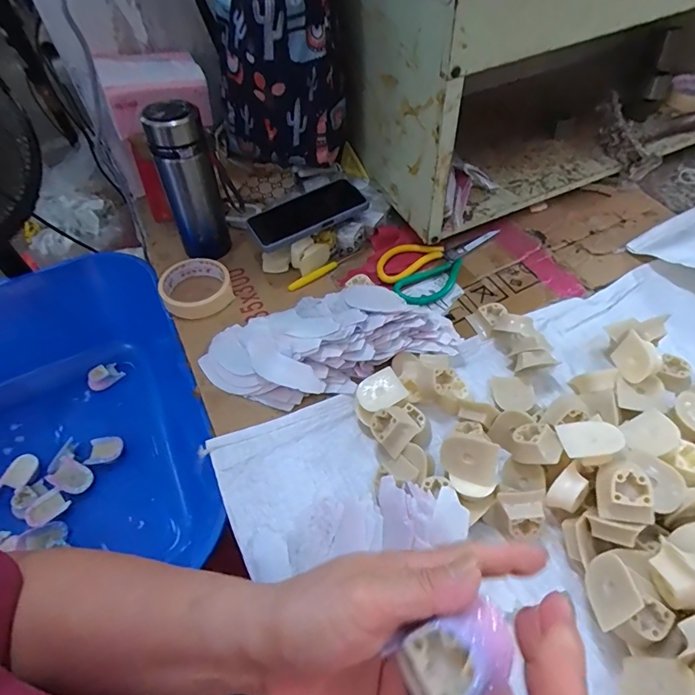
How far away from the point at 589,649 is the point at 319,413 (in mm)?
316

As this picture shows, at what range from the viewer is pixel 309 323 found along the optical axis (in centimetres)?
50.9

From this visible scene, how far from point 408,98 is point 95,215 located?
1006 mm

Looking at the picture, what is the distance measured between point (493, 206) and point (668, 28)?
44.4 cm

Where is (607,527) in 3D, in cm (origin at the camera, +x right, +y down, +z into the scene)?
(22.0, 15.2, 36.6)

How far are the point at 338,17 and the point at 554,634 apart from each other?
2.138 feet

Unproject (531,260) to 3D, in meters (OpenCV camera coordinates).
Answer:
(0.259, -0.123, 0.611)

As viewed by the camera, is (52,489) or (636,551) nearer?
(636,551)

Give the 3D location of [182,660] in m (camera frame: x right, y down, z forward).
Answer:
(-0.084, 0.160, 0.221)

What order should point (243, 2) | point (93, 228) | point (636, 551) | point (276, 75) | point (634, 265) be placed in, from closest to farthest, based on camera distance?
point (636, 551) → point (243, 2) → point (276, 75) → point (634, 265) → point (93, 228)

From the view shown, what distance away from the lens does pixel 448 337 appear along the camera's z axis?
49.6 centimetres

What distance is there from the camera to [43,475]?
2.183 feet

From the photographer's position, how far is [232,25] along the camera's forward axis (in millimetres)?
486

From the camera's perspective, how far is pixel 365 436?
47.8 cm

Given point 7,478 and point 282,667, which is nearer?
point 282,667

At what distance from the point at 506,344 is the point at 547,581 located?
0.258 metres

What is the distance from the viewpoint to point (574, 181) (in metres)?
0.639

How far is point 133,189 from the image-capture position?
2.363ft

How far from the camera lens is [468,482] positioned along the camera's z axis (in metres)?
0.390

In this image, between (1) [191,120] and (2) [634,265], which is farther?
(2) [634,265]

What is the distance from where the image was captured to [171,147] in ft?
1.661

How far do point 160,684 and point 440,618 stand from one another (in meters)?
0.156

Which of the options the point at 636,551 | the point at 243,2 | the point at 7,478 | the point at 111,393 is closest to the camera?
the point at 636,551
